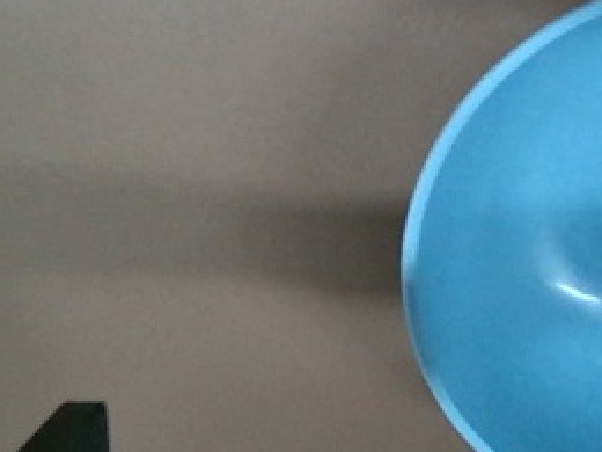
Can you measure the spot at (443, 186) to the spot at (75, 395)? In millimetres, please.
150 mm

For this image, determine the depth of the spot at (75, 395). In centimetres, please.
29.7 cm

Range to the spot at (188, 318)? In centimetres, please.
27.8 cm

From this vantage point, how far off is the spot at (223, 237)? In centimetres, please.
26.5 cm

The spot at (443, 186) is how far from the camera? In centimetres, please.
20.5 cm

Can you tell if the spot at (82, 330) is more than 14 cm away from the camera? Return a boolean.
true

